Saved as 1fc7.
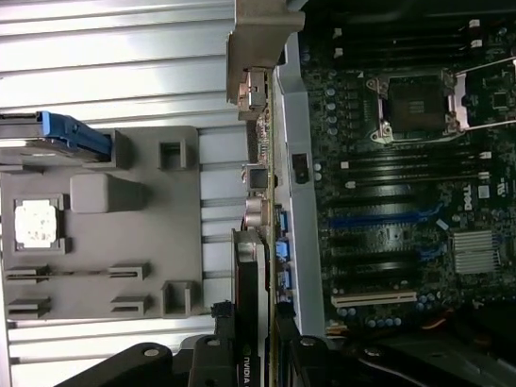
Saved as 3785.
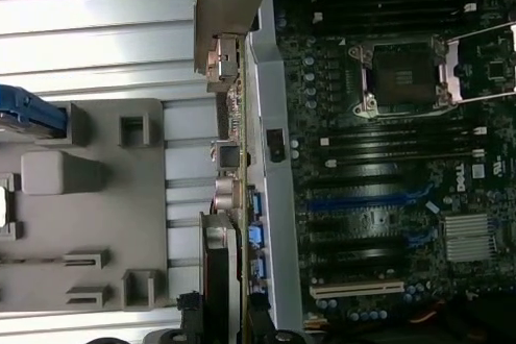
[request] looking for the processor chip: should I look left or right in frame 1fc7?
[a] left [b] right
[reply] b
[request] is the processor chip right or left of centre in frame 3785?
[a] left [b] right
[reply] b
